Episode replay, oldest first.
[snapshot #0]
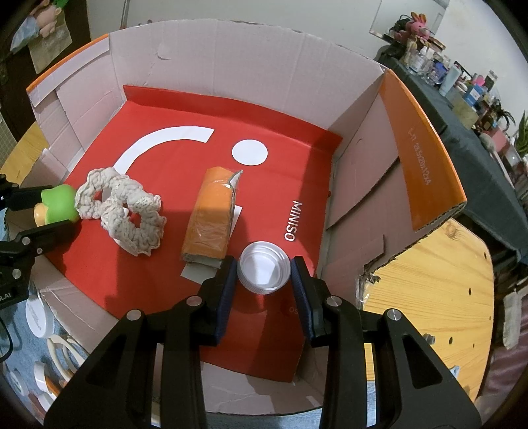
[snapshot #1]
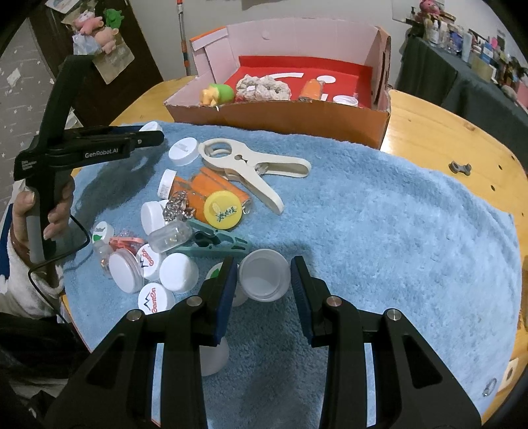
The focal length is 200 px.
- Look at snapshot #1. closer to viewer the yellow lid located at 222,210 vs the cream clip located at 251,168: The yellow lid
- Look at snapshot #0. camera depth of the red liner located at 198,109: 19 centimetres
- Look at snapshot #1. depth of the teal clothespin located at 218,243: 15 centimetres
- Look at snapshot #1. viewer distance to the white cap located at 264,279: 11 centimetres
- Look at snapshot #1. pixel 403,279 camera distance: 12 centimetres
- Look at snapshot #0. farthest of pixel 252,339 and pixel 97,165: Pixel 97,165
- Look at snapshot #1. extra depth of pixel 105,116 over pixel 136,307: 88 centimetres
